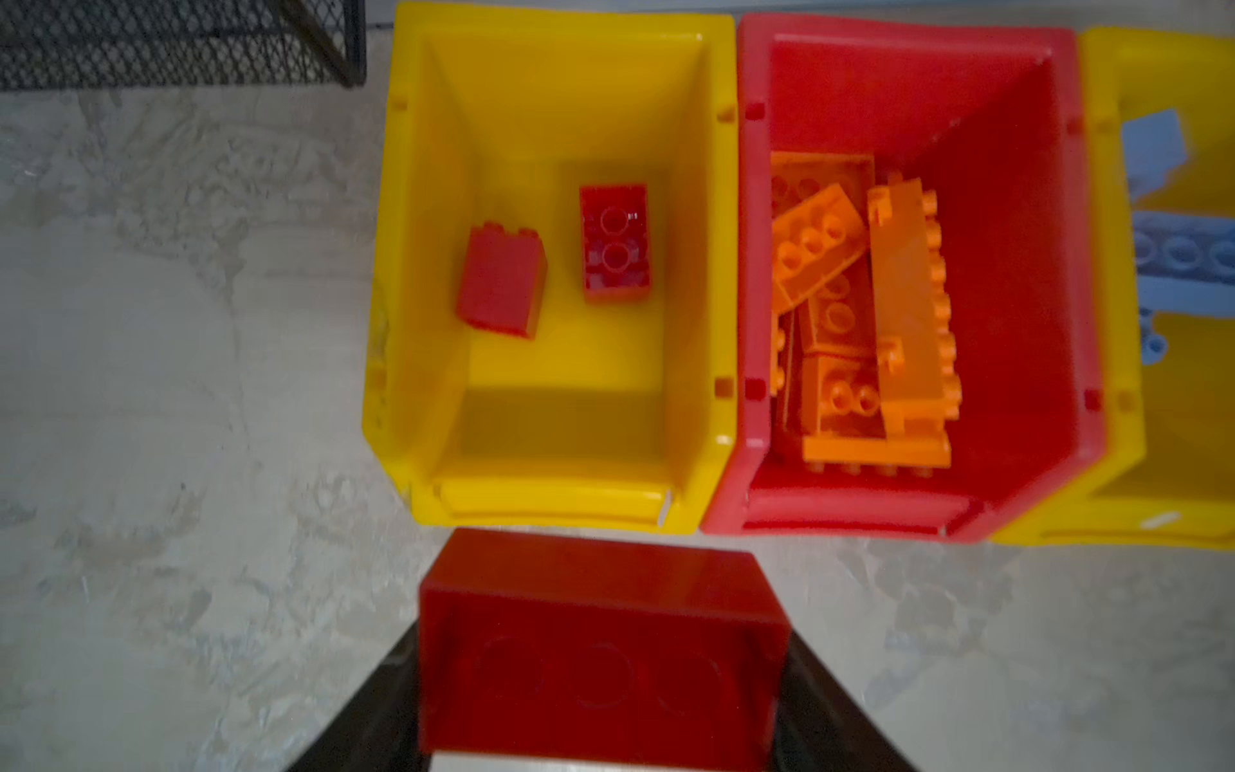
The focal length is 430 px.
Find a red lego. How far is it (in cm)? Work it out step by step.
Location: (615, 207)
Edges: (582, 245), (647, 241)
Size in the image = sqrt((647 - 582)^2 + (245 - 241)^2) = 65 px
True size ≈ 3.0 cm
Depth = focal length * true size / size in the image = 430 * 3.0 / 65 = 19.8 cm
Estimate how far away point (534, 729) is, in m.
0.069
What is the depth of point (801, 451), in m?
0.184
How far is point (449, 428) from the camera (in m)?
0.193
